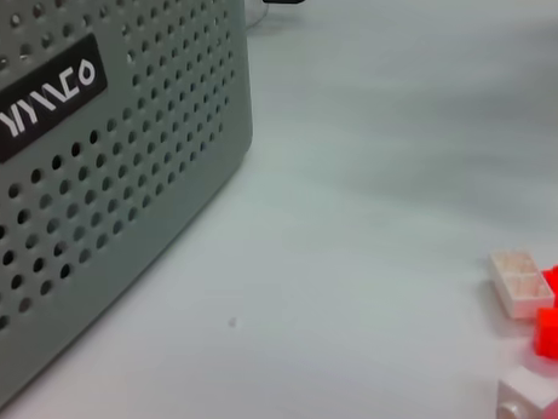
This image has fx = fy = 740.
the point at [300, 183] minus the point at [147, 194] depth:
8.1 cm
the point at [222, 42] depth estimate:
35.2 cm
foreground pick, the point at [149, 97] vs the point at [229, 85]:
the point at [149, 97]
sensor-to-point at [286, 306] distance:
30.7 cm
